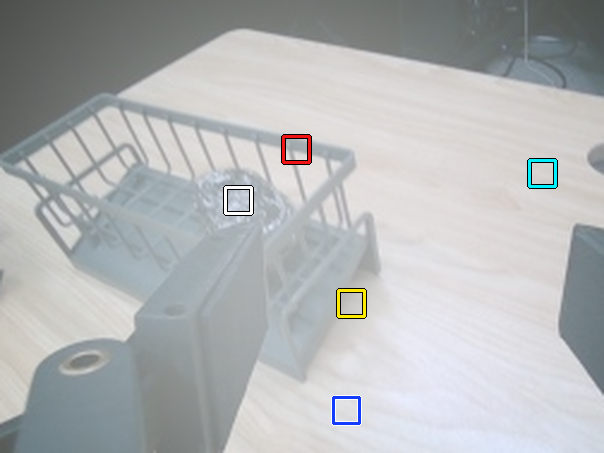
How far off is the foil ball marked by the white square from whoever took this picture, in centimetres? 28.6
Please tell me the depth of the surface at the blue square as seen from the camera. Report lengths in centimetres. 28.6
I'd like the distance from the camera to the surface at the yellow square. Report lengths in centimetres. 34.1
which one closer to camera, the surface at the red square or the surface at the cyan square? surface at the red square
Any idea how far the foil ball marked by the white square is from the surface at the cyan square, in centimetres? 24.7
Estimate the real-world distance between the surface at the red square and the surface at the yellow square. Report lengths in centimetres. 10.6
